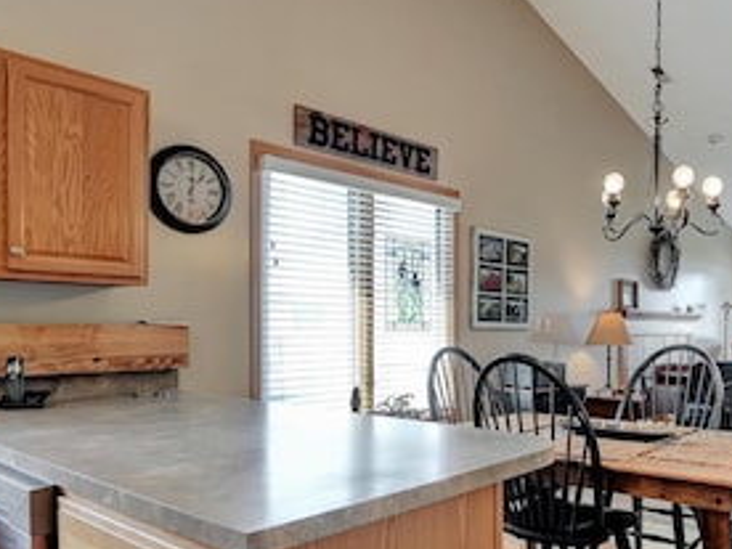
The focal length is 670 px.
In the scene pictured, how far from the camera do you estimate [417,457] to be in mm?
1426

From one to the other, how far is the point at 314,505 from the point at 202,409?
4.85 feet

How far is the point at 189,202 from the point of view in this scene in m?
3.28

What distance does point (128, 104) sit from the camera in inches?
112

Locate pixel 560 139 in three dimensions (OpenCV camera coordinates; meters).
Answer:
(1.62, -1.09, 5.34)

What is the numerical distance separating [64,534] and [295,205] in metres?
2.35

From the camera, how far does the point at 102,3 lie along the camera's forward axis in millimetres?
3124

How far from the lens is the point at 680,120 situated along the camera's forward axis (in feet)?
19.4

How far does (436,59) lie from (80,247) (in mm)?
2603

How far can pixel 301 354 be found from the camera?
365 centimetres

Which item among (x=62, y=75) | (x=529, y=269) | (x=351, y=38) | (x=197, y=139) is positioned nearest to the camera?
(x=62, y=75)

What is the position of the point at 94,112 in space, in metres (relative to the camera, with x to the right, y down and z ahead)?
(-0.92, -0.56, 2.75)

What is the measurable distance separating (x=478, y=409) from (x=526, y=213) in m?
2.78

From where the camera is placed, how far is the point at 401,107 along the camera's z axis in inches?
165

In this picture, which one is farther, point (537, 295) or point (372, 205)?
point (537, 295)

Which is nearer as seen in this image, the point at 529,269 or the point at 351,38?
the point at 351,38

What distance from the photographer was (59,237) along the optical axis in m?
2.64

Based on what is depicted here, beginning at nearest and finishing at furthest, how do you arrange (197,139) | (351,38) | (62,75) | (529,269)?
(62,75) < (197,139) < (351,38) < (529,269)

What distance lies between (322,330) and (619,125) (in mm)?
3921

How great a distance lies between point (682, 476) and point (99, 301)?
2.35 m

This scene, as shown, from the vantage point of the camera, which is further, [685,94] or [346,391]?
[685,94]

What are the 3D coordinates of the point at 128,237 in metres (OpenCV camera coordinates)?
(-0.84, -0.12, 2.80)

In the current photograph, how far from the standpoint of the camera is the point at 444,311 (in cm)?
432
